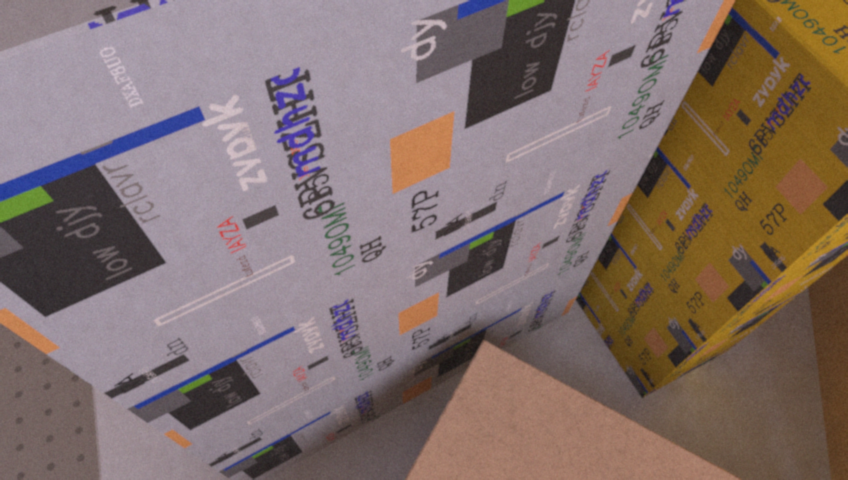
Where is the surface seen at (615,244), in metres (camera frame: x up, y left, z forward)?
(-0.002, -0.095, 0.327)

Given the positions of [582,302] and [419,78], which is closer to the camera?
[419,78]

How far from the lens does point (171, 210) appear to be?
0.14m

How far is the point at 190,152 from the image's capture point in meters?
0.13

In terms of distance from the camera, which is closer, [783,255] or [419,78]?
[419,78]

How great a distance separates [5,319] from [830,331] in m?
0.40

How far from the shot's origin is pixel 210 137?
126mm

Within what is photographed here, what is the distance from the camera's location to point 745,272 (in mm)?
247

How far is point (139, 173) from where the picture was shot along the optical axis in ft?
0.41

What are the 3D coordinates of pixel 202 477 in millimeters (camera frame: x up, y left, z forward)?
(-125, 117, 346)

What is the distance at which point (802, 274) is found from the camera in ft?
0.85

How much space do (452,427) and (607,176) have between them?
120 millimetres

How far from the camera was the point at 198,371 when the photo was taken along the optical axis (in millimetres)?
203

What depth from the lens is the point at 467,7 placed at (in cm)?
13.4

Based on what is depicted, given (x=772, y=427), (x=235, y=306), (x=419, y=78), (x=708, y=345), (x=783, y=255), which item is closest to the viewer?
(x=419, y=78)

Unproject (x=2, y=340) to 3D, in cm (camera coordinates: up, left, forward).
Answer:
(-16.7, 70.1, 109.4)

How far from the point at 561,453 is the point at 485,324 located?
7.6 centimetres

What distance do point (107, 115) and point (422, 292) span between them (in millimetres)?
152

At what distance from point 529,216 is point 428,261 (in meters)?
0.04

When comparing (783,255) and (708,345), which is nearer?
(783,255)

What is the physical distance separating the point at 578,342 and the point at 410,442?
0.11m

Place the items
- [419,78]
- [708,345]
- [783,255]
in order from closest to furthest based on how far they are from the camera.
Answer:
[419,78], [783,255], [708,345]

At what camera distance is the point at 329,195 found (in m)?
0.16
